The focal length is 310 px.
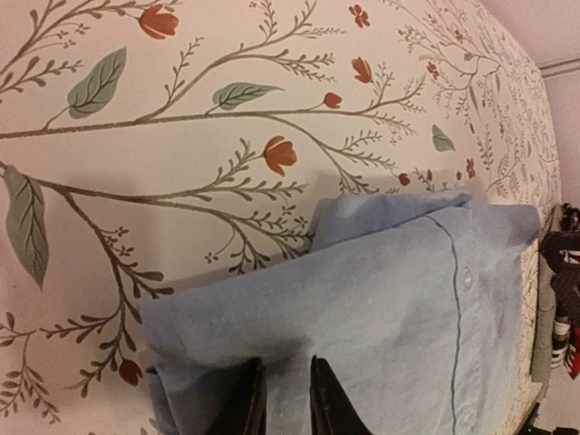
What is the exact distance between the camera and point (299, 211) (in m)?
0.128

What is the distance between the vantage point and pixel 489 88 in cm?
25.4

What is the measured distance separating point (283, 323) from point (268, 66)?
0.102 meters

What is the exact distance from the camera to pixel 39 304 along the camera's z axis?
0.076m

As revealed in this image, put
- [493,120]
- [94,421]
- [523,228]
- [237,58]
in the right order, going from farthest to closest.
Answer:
1. [493,120]
2. [523,228]
3. [237,58]
4. [94,421]

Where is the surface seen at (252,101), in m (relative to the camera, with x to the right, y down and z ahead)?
(-0.014, -0.045, 0.118)

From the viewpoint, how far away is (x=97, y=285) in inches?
3.43

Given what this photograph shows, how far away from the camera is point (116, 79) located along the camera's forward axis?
0.091 metres

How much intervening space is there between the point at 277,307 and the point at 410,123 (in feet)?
0.451

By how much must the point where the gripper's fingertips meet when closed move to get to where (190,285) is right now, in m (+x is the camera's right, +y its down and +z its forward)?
(-0.035, -0.026, 0.011)

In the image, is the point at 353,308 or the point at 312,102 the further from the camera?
the point at 312,102

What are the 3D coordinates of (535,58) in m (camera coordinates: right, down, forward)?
(0.500, -0.313, 0.429)

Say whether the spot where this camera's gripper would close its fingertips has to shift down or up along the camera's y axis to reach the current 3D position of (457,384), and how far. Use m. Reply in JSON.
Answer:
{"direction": "down", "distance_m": 0.045}

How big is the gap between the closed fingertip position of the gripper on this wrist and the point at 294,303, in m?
0.023

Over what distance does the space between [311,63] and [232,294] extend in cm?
10.9

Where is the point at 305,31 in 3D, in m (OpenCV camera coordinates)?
(0.009, -0.089, 0.134)

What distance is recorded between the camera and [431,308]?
0.430 feet

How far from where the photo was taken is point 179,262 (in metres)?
0.103

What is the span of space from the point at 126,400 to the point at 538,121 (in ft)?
1.956

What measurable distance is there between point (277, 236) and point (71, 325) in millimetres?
85

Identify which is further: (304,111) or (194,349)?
(304,111)

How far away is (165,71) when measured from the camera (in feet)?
0.329

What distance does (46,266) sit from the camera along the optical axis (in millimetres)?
78

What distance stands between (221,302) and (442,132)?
0.603ft

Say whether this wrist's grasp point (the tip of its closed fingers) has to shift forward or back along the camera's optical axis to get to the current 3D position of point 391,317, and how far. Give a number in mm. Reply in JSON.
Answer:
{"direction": "forward", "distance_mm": 24}

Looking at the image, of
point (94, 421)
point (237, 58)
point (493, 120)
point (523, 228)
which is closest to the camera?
point (94, 421)

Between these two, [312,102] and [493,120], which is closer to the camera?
[312,102]
